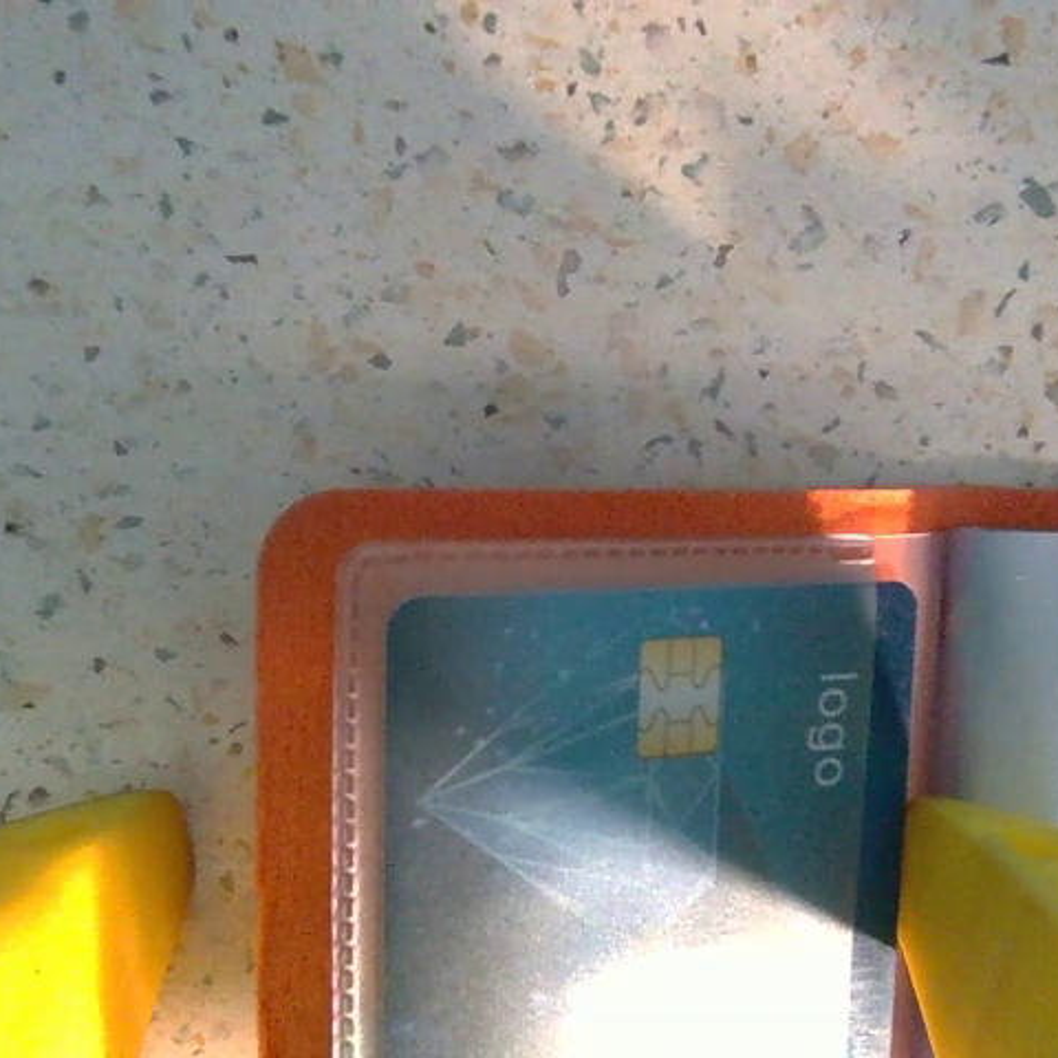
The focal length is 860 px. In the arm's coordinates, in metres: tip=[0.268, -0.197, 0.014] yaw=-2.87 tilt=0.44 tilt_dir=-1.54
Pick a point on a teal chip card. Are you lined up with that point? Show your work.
Teal chip card: pixel (633, 752)
Going straight down, the gripper lands at: (533, 843)
Gap right in the image ≈ 0.008 m
Gap up in the image ≈ 0.013 m
Image right, in the arm's axes = (cos(yaw), sin(yaw)) = (cos(-2.87), sin(-2.87)) = (-0.963, -0.268)
Image up, in the arm's axes = (-sin(yaw), cos(yaw)) = (0.268, -0.963)
Move = gap right · image right + gap up · image up = 0.008 · (-0.963, -0.268) + 0.013 · (0.268, -0.963) = (-0.004, -0.015) m
Target = tip + move = (0.268, -0.197) + (-0.004, -0.015) = (0.264, -0.212) m
Length of the move = √((-0.004)² + (-0.015)²) = 0.016 m
Lined up (within 0.02 m)? 0.016 < 0.02, so yes
